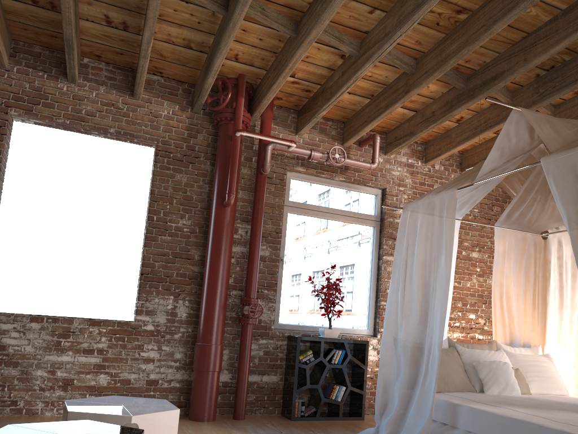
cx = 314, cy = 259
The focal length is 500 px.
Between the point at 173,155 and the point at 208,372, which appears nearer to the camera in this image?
the point at 208,372

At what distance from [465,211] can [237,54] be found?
2.61 meters

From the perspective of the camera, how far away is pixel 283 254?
5.55 meters

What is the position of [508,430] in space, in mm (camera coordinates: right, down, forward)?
(1244, 1087, 3174)

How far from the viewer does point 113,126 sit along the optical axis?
489 cm

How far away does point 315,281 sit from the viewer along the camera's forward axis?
5.69 metres

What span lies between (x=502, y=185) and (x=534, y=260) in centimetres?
89

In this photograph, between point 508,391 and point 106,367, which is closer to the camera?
point 508,391

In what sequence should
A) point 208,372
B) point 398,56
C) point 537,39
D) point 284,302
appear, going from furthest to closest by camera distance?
point 284,302
point 208,372
point 398,56
point 537,39

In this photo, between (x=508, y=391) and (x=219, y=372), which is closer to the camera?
(x=508, y=391)

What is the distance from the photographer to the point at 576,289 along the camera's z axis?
492cm

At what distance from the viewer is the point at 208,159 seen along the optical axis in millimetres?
5227

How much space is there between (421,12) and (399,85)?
4.20ft

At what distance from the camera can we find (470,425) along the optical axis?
137 inches

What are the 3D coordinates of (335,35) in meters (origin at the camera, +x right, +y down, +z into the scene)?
(0.17, -1.89, 4.18)

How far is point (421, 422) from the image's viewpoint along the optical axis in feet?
12.3

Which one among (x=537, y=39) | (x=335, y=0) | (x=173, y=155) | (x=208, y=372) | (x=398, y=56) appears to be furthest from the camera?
(x=173, y=155)

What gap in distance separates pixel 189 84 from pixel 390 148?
2410 mm

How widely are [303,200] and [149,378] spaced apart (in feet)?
8.25

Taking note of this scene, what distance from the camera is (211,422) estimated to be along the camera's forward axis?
15.4 ft

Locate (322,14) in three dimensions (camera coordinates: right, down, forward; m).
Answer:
(0.05, -1.79, 3.63)

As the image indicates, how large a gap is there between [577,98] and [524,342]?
8.25 ft

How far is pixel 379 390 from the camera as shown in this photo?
14.3ft
